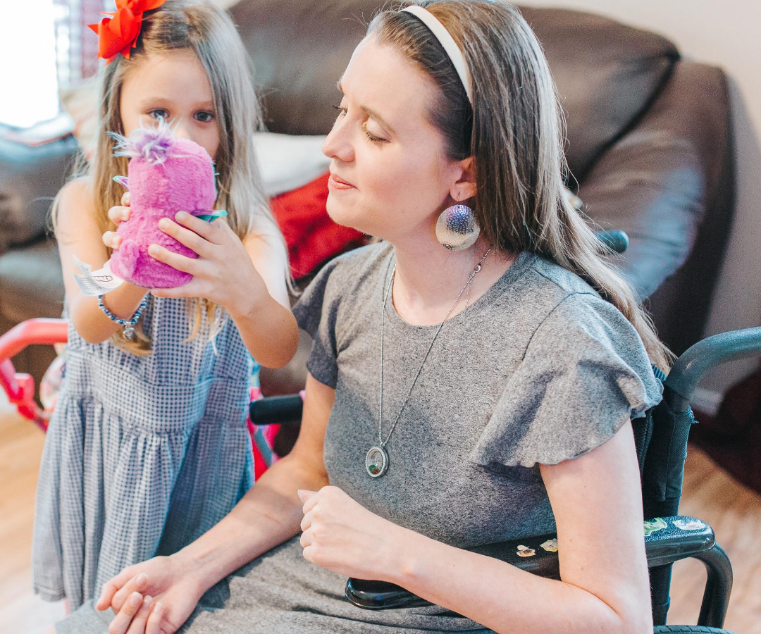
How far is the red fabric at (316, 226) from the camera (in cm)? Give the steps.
Endpoints: (291, 190), (328, 259)
Actual span ≈ 21.4 cm
Span in pixels = √((328 − 291)² + (259 − 190)²) = 78 px
Focal length ≈ 720 px
Depth = focal length × actual span ÷ span in pixels = 720 × 21.4 ÷ 78 = 197.5 cm
